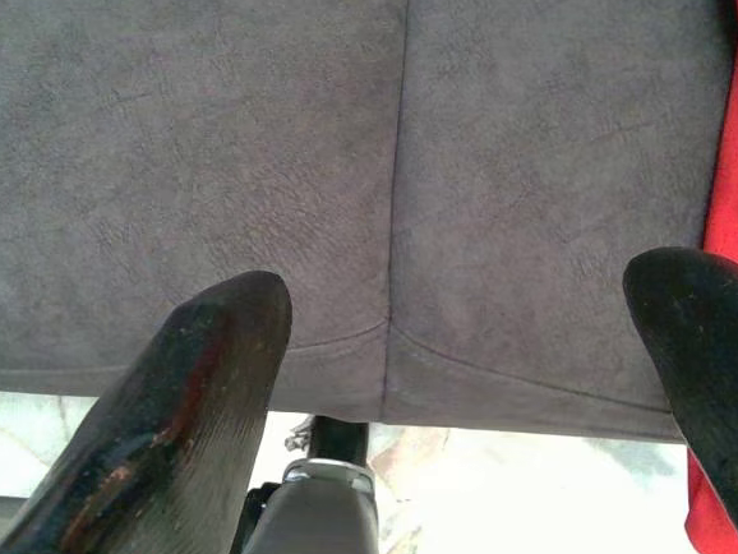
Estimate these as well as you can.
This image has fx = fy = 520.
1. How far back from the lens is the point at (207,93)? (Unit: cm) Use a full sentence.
The point at (207,93) has a depth from the camera of 23.7 cm.
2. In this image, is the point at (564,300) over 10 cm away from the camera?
Yes.
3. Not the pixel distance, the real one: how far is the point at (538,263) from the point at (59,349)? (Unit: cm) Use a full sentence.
The distance from the point at (538,263) to the point at (59,349) is 24.9 cm.
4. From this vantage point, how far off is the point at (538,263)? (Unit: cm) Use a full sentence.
The z-distance from the camera to the point at (538,263) is 24.5 cm.
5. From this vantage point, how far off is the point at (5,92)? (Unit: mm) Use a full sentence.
Seen from the camera, the point at (5,92) lies at a depth of 233 mm.
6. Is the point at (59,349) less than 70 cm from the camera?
Yes.
